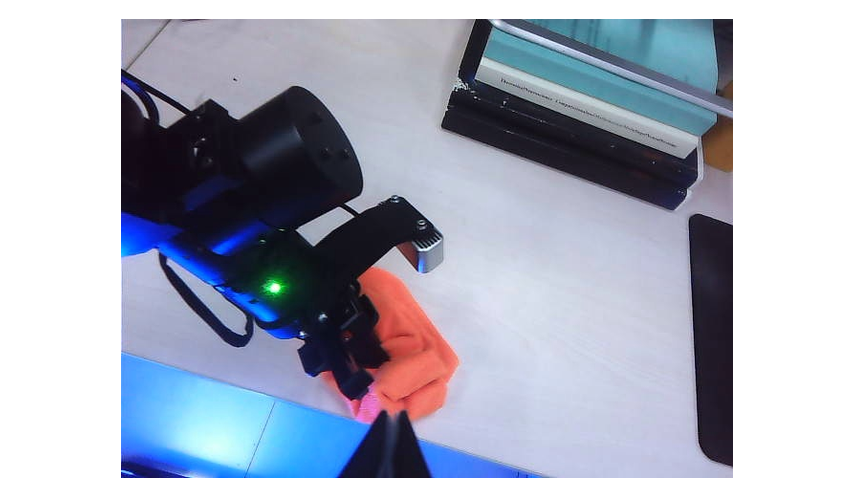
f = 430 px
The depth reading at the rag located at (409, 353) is 13.8 in.
